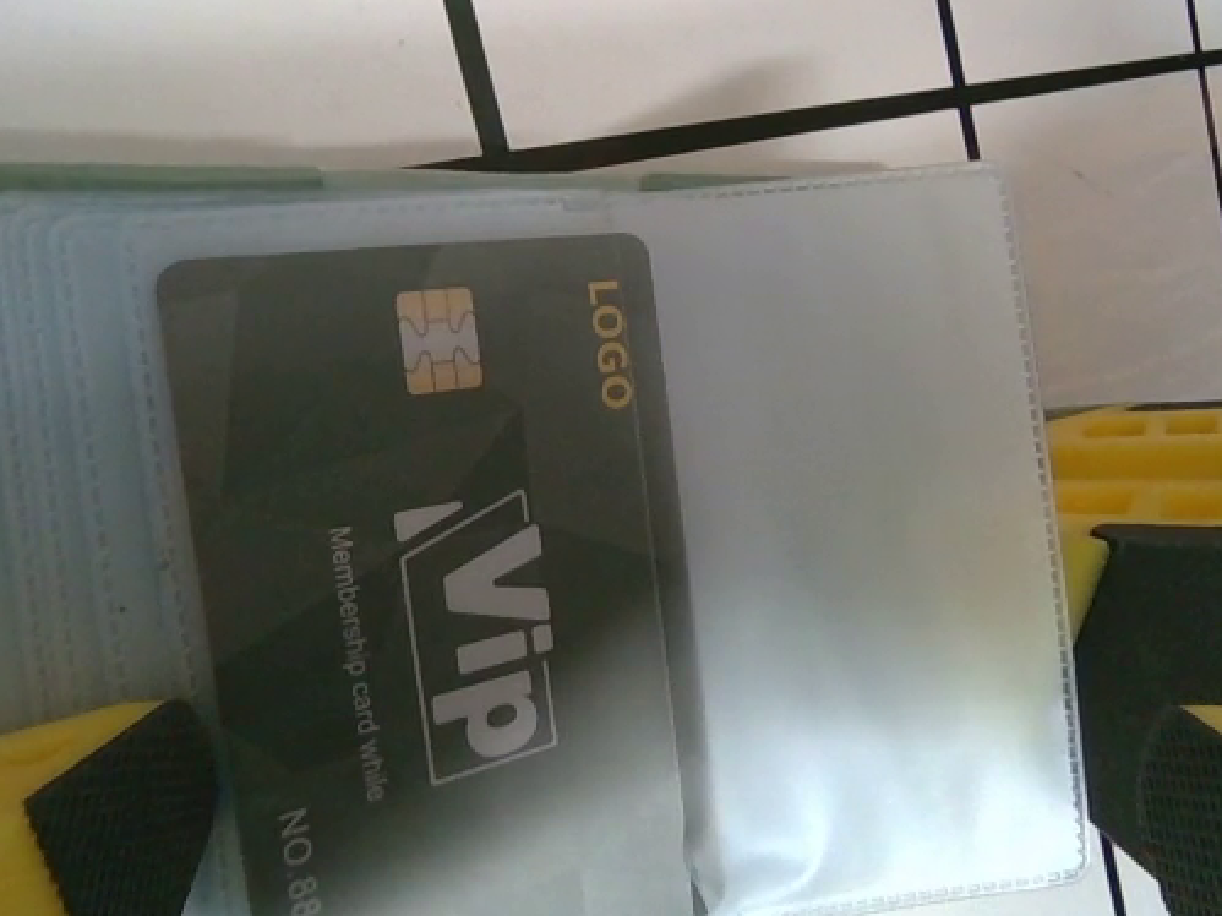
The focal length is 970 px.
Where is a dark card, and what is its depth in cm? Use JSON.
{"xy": [422, 613], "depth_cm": 10.2}
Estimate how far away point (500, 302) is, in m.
0.11
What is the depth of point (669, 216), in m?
0.12
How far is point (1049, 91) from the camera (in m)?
0.20
